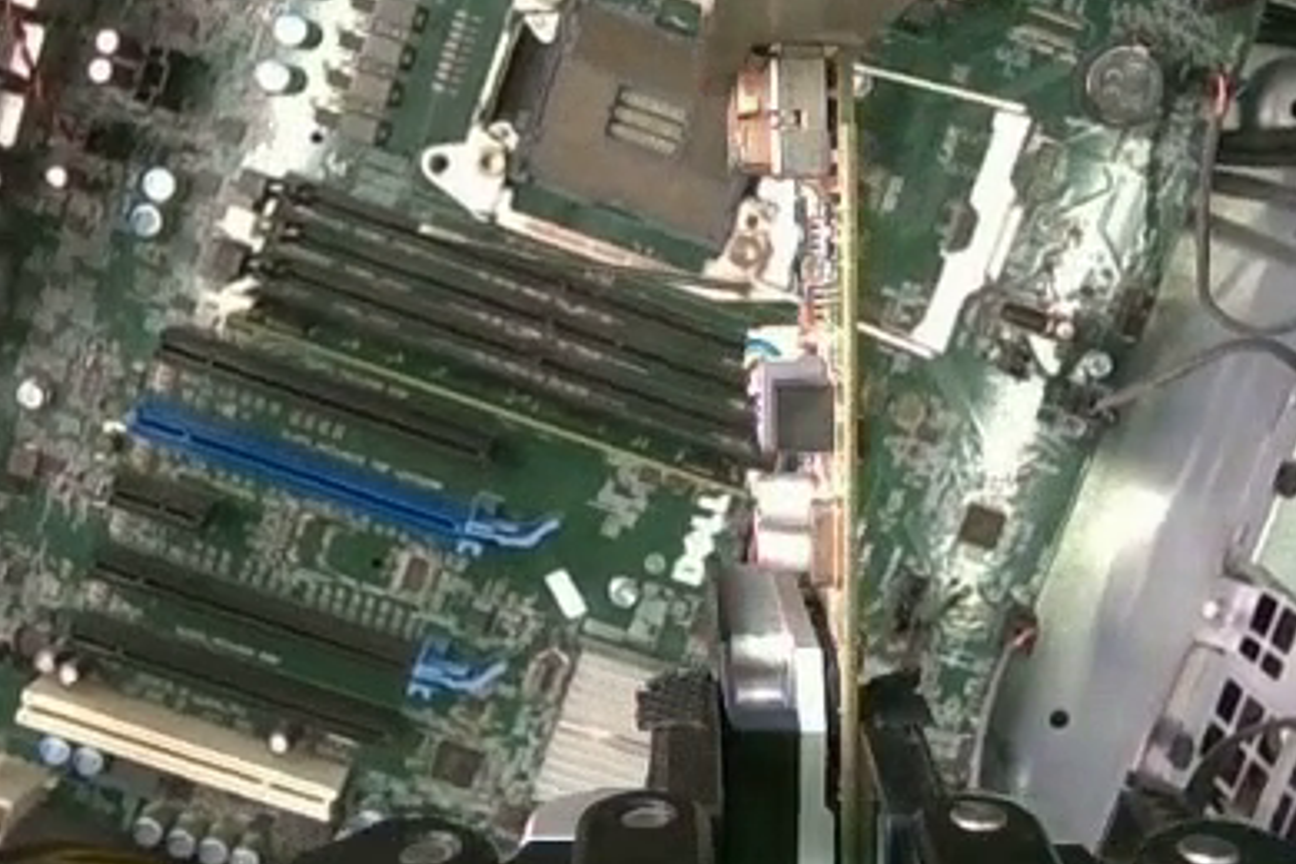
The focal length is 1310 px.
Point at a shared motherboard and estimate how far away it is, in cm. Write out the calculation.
Location: (390, 407)
Opposite edges: (19, 143), (1059, 532)
Apparent size = sqrt((1059 - 19)^2 + (532 - 143)^2) = 1110 px
Real size: about 29.2 cm
Depth = focal length * real size / apparent size = 1310 * 29.2 / 1110 = 34.5 cm
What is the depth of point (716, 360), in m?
0.345
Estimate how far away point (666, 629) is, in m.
0.356
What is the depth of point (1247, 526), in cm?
28.1
